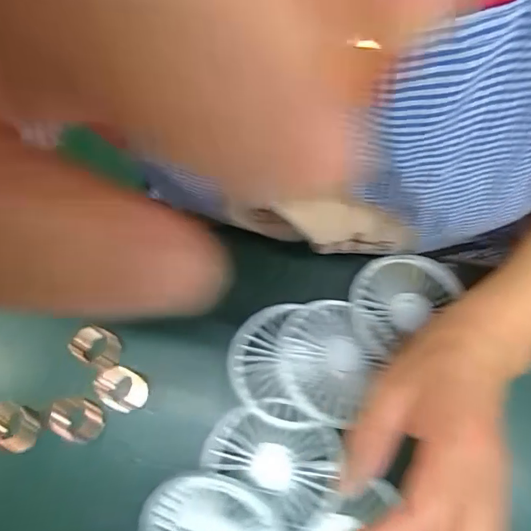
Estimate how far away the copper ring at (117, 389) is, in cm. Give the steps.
Edges: (94, 389), (148, 389)
Actual span ~ 3.9 cm
Apparent span = 148 - 94 = 54 px
Focal length ~ 450 px
Distance from the camera = focal length * actual span / apparent span = 450 * 3.9 / 54 = 32.5 cm
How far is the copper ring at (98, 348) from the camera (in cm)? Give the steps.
Edges: (73, 337), (118, 363)
Actual span ~ 3.9 cm
Apparent span = sqrt((118 - 73)**2 + (363 - 337)**2) = 52 px
Distance from the camera = focal length * actual span / apparent span = 450 * 3.9 / 52 = 33.8 cm
